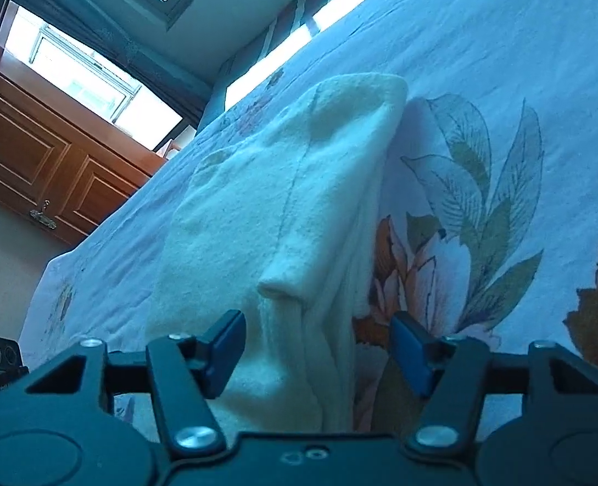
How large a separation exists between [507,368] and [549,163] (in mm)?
102

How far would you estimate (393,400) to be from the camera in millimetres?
141

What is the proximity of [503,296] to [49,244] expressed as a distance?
2784 mm

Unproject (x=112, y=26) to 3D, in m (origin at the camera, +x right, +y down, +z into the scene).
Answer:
(-1.007, -1.128, 1.772)

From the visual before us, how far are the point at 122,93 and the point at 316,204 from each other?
4.701 meters

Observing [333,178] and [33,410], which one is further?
[333,178]

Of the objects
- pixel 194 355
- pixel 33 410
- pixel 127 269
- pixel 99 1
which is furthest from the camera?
pixel 99 1

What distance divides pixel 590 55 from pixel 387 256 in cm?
14.2

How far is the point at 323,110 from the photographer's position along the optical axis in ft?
0.784

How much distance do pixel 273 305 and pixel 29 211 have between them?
2685 millimetres

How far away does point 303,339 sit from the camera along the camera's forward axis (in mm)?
140

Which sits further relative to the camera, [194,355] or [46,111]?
[46,111]

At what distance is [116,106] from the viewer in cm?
417.9

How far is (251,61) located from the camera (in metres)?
1.663

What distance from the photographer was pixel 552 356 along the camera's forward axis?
76mm

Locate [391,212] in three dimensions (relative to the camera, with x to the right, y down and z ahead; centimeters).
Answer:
(4.7, -1.5, 20.6)

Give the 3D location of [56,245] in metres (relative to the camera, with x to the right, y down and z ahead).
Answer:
(-1.607, 0.037, 2.354)

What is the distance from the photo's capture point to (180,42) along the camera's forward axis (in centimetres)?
195.8

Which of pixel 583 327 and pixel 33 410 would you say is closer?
pixel 33 410

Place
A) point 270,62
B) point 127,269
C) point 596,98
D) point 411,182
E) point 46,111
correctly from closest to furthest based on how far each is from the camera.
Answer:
point 596,98, point 411,182, point 127,269, point 270,62, point 46,111

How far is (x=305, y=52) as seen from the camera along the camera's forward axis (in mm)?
400

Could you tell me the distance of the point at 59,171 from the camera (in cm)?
238.8

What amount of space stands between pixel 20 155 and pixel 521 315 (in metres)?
2.895
